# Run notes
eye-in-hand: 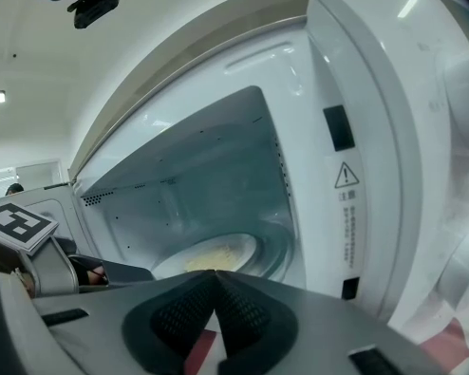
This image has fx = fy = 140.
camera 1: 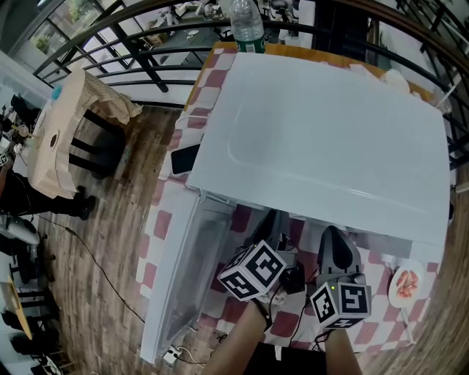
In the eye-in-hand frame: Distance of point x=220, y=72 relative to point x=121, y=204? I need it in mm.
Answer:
281
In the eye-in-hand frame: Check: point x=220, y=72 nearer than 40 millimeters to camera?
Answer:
no
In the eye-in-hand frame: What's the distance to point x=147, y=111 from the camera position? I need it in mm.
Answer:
86
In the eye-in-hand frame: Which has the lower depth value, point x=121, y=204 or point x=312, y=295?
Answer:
point x=312, y=295
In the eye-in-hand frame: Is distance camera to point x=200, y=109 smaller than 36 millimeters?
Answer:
no
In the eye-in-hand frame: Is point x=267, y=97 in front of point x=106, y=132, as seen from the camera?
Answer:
yes
